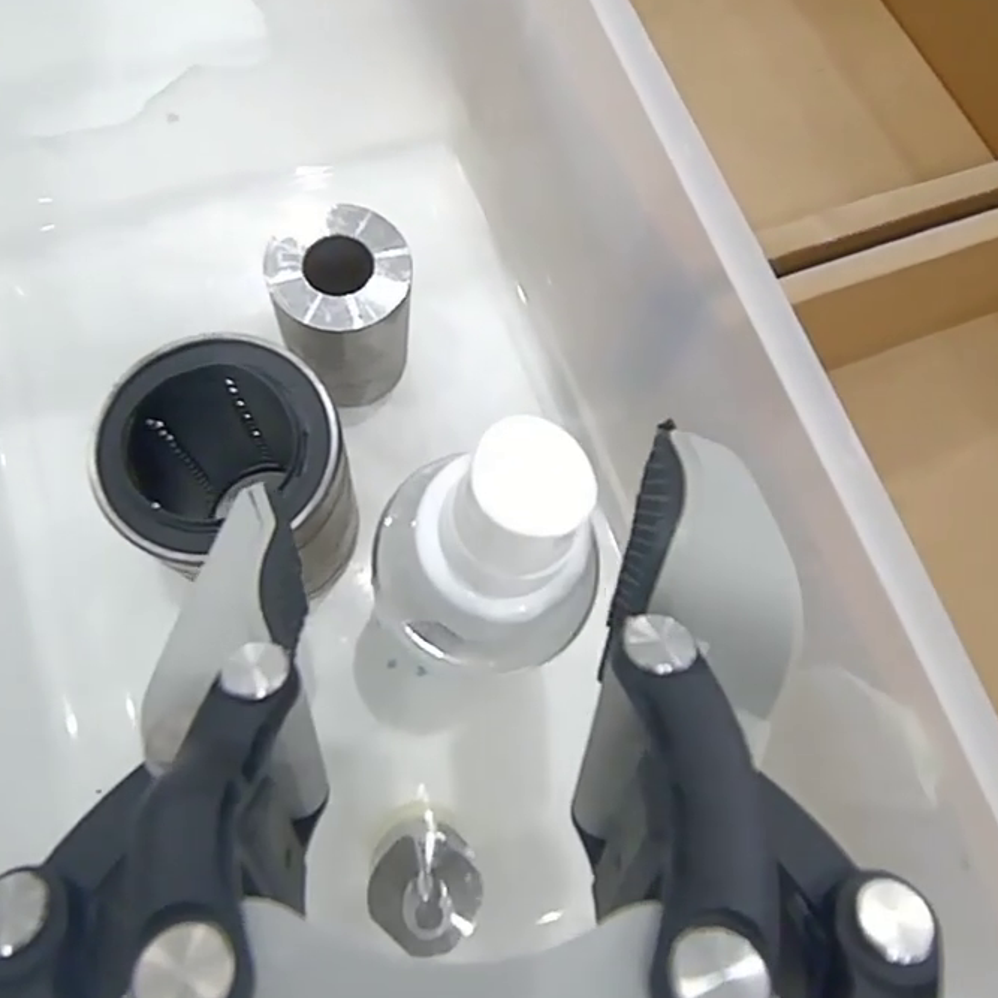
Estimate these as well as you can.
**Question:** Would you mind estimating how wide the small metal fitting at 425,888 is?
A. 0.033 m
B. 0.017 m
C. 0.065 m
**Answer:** A

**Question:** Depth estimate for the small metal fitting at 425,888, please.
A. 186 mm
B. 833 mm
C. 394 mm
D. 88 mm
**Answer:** A

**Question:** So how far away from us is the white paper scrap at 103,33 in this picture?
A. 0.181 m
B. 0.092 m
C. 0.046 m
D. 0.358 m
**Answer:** A

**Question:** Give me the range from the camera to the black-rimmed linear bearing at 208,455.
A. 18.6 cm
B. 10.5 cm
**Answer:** A

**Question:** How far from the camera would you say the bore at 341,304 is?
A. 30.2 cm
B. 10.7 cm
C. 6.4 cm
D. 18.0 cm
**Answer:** D

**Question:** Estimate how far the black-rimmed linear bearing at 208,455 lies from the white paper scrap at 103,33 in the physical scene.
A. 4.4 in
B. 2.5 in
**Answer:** A

